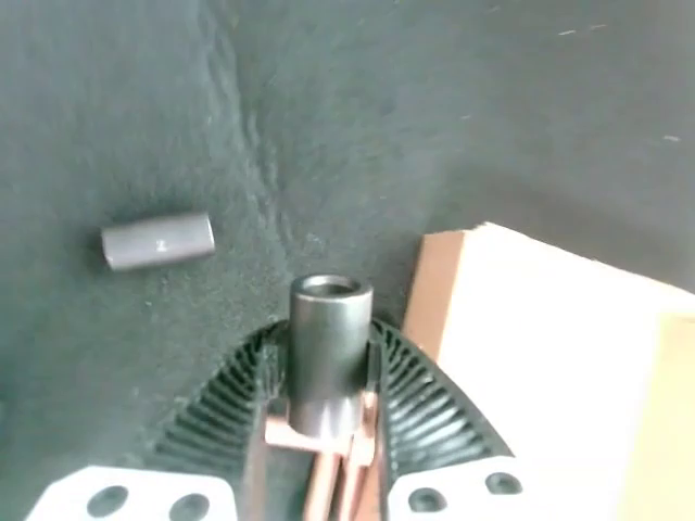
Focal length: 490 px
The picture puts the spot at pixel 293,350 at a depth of 4.8 in.
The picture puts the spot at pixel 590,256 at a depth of 11.0 in.
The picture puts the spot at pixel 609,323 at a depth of 10.7 in.
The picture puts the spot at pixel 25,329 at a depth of 7.0 in.
